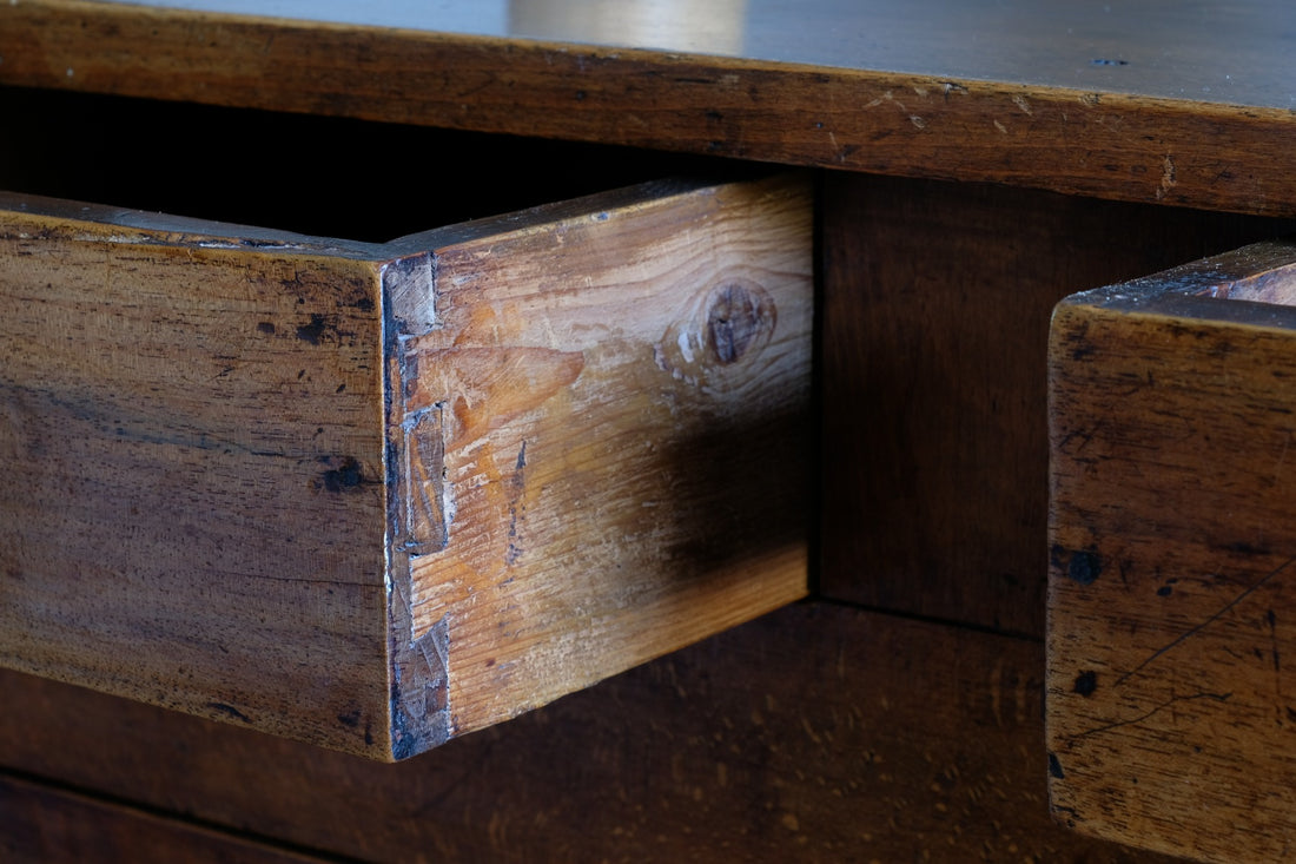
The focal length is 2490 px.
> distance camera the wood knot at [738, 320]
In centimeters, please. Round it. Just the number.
68
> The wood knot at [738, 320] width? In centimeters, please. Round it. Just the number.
2
